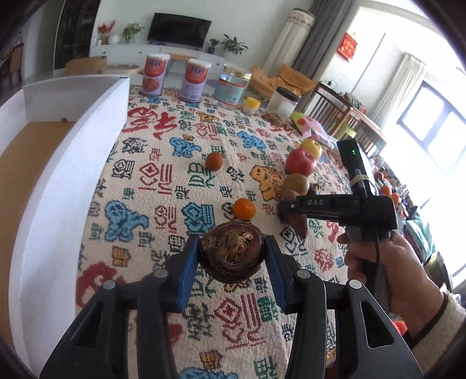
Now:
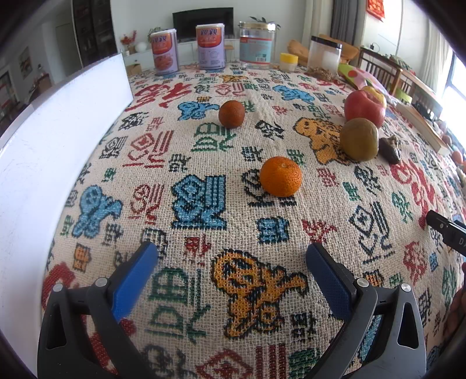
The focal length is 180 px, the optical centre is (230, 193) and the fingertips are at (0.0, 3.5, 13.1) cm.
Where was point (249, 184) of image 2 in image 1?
[226, 212]
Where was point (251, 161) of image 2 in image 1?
[226, 196]
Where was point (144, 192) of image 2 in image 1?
[163, 211]
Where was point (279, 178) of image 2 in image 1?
[245, 211]
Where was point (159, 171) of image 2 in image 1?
[170, 197]
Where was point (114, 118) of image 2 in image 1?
[116, 138]
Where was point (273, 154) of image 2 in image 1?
[238, 194]
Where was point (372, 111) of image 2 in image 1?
[306, 166]
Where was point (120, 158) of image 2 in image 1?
[134, 181]
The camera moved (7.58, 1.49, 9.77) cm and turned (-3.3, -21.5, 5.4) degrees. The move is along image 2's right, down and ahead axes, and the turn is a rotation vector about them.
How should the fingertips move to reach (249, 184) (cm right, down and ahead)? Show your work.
In image 1: (226, 212)
Lens distortion: small
Without the rotation = (226, 212) rotated by (3.3, 21.5, -5.4) degrees = (298, 199)
Parallax in x = 298 - 249 = 49 px
Pixels from centre = 298 - 230 = 68 px
Depth = (focal length × move right - pixels from centre × move ahead) / parallax = (180 × 7.58 - 68 × 9.77) / 49 = (1364.4 - 664.36) / 49 = 700.04 / 49 = 14.3 cm
Right of the camera = (x - centre x) × depth / focal length = (249 - 230) × 14.3 / 180 = 1.5 cm
Down from the camera = (y - centre y) × depth / focal length = (184 - 193) × 14.3 / 180 = -0.7 cm
Offset = (right, down, depth) - fingertips = (1.5, -0.7, 14.3) - (0.0, 3.5, 13.1) = (1.5, -4.2, 1.2) cm
Is that point where the fingertips would close? no
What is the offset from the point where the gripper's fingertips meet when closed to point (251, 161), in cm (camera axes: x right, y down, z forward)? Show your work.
In image 1: (226, 196)
Lens distortion: small
Without the rotation = (226, 196) rotated by (3.3, 21.5, -5.4) degrees = (296, 182)
Parallax in x = 296 - 251 = 45 px
Pixels from centre = 296 - 230 = 66 px
Depth = (focal length × move right - pixels from centre × move ahead) / parallax = (180 × 7.58 - 66 × 9.77) / 45 = (1364.4 - 644.82) / 45 = 719.58 / 45 = 16.0 cm
Right of the camera = (x - centre x) × depth / focal length = (251 - 230) × 16.0 / 180 = 1.9 cm
Down from the camera = (y - centre y) × depth / focal length = (161 - 193) × 16.0 / 180 = -2.8 cm
Offset = (right, down, depth) - fingertips = (1.9, -2.8, 16.0) - (0.0, 3.5, 13.1) = (1.9, -6.3, 2.9) cm
Is that point where the fingertips would close? no
